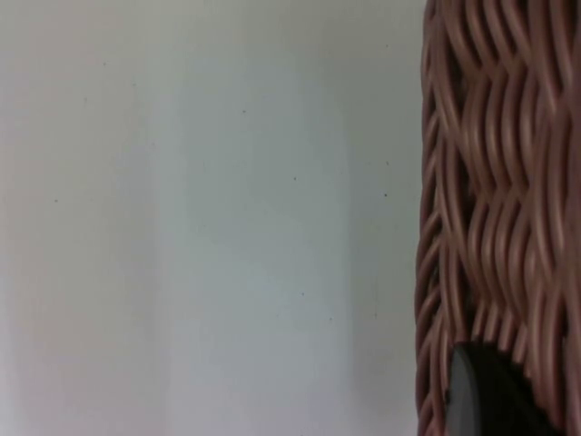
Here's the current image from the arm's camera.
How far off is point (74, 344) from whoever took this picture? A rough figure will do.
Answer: 0.23m.
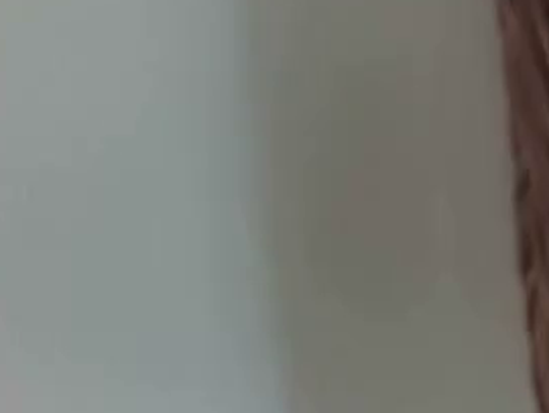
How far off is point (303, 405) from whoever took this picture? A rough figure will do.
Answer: 0.22m.
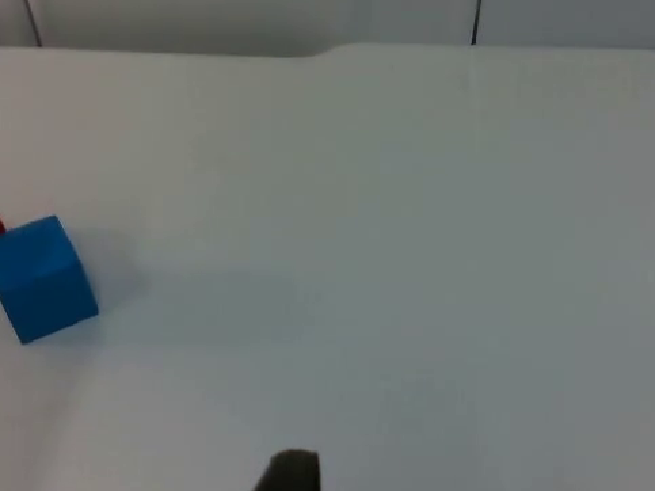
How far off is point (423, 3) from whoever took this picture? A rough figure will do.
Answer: 0.75m.
